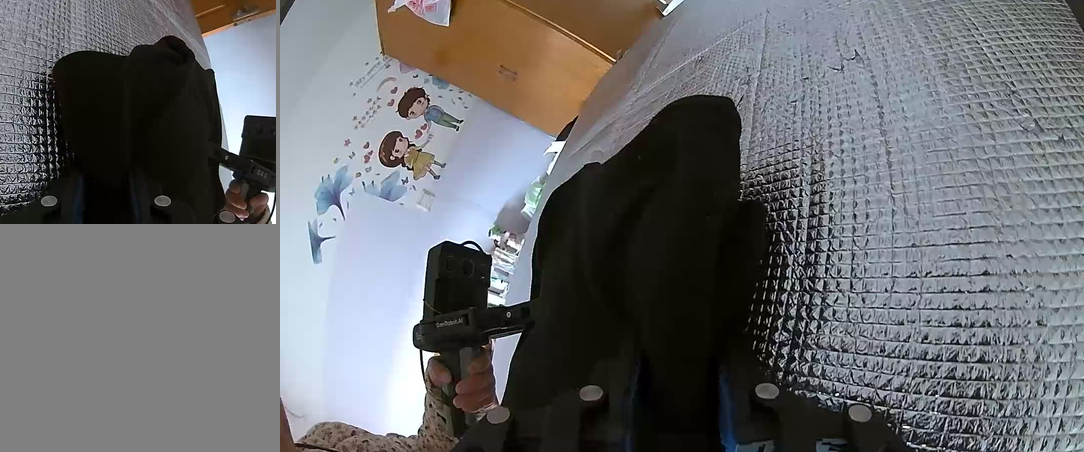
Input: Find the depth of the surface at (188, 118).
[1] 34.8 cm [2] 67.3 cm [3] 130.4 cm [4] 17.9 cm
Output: 4
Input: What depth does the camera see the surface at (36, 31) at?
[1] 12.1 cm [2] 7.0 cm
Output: 1
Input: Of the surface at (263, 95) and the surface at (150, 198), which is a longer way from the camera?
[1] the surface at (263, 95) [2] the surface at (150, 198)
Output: 1
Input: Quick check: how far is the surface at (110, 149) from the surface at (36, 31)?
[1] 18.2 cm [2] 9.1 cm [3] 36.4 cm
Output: 2
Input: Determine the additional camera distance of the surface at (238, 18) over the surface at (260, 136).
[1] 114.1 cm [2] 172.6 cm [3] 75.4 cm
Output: 3
